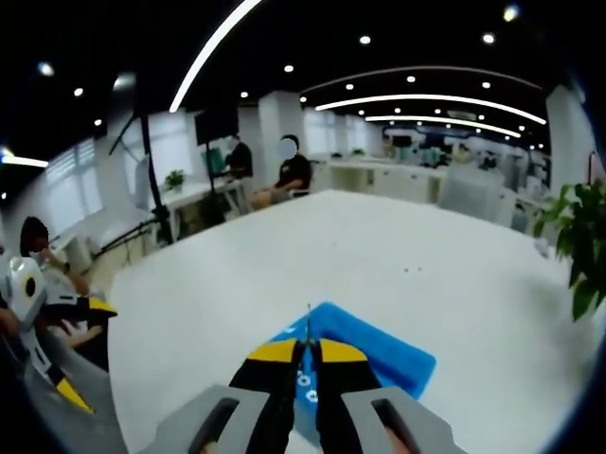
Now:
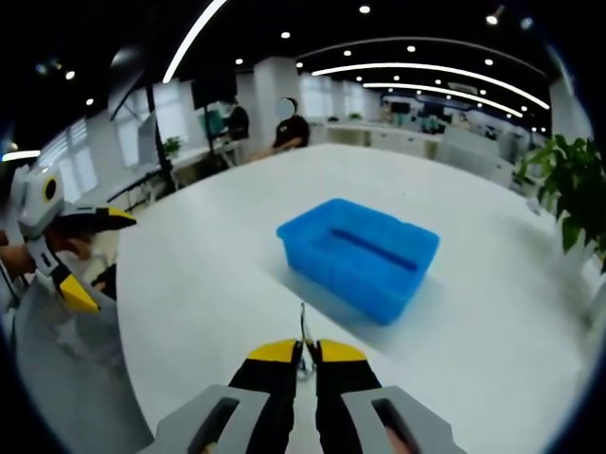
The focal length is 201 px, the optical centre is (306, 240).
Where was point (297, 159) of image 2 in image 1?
[298, 209]
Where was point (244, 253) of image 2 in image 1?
[230, 348]
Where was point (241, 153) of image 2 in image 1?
[244, 193]
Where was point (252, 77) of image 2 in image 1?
[256, 111]
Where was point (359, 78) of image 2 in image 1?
[361, 112]
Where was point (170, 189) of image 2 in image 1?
[169, 235]
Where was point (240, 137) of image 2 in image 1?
[243, 176]
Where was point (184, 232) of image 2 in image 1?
[173, 305]
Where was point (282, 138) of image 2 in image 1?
[285, 178]
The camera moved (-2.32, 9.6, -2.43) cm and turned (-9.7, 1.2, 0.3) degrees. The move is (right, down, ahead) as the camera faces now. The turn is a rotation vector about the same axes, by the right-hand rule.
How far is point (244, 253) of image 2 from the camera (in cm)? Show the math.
Same point in image 1: (230, 348)
Lens distortion: too large to triangulate
Depth ~ 29.7 cm
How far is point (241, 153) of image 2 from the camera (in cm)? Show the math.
Same point in image 1: (244, 193)
Lens distortion: too large to triangulate
Depth ~ 203.2 cm
